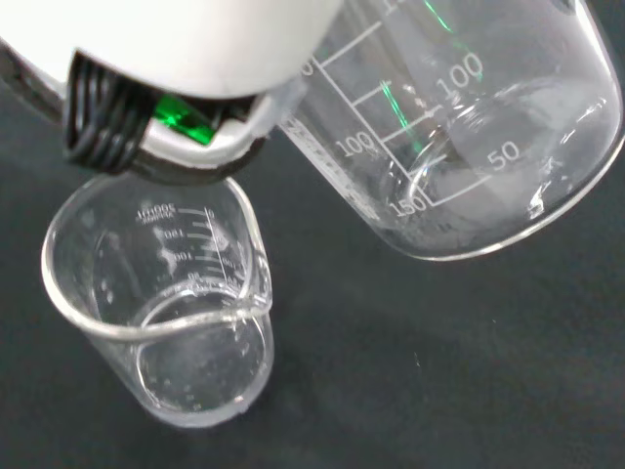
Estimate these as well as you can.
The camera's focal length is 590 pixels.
Any idea how far pixel (x=530, y=359) is from pixel (x=479, y=423) in cm? Use a full sentence.
Answer:
Measured in 3D, the distance from pixel (x=530, y=359) to pixel (x=479, y=423) is 4.0 cm.
Range to pixel (x=479, y=423) in cm? Use a full sentence.
Answer:
From the viewpoint of this photo, pixel (x=479, y=423) is 25.8 cm away.
How far do you reckon pixel (x=111, y=429) is from pixel (x=526, y=273) in cm? Use a full sentence.
Answer:
Measured in 3D, the distance from pixel (x=111, y=429) to pixel (x=526, y=273) is 20.7 cm.
